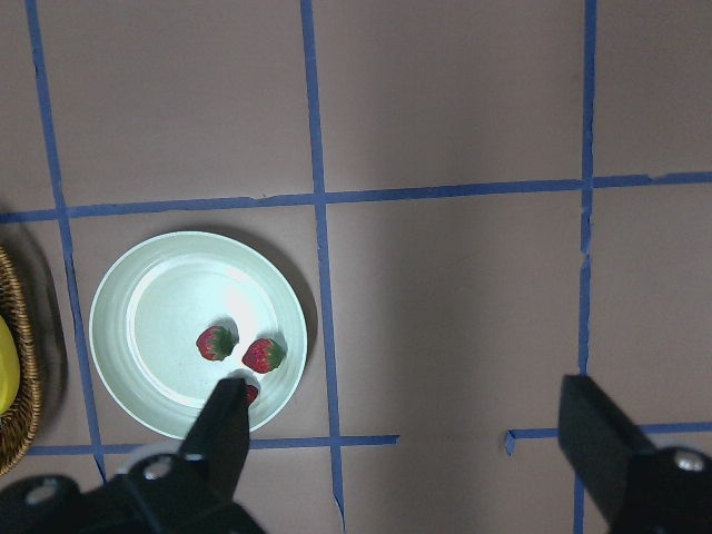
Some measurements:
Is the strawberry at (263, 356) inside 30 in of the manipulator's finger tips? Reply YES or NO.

YES

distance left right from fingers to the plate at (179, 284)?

left by 18.8 cm

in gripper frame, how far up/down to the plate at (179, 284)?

down by 4.5 cm

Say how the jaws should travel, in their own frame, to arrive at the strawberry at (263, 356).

left by 10.8 cm, then down by 10.4 cm, then forward by 28.6 cm

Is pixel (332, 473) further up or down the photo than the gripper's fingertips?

down

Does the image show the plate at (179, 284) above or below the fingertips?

above

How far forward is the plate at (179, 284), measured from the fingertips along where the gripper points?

around 31.1 cm

